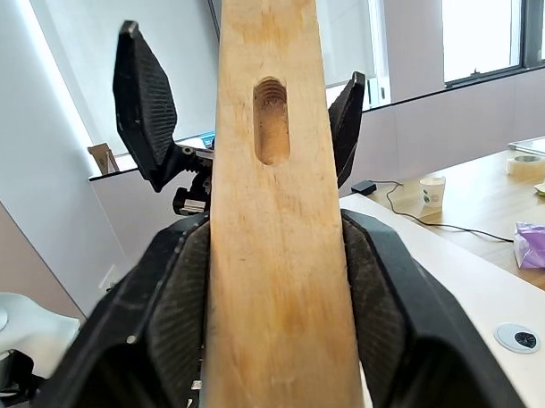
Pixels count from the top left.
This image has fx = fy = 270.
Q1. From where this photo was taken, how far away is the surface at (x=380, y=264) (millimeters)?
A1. 62 millimeters

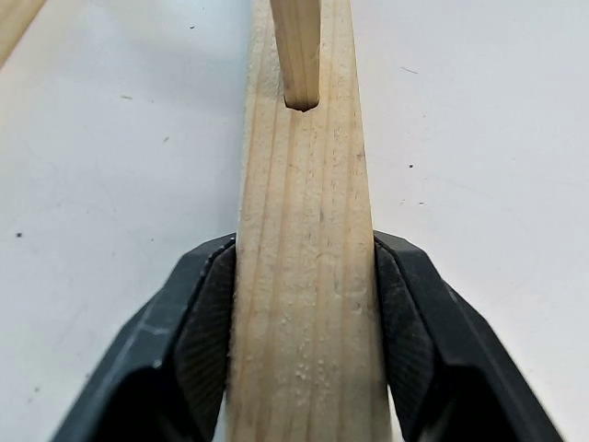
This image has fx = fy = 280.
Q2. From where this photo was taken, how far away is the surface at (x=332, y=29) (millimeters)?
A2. 113 millimeters

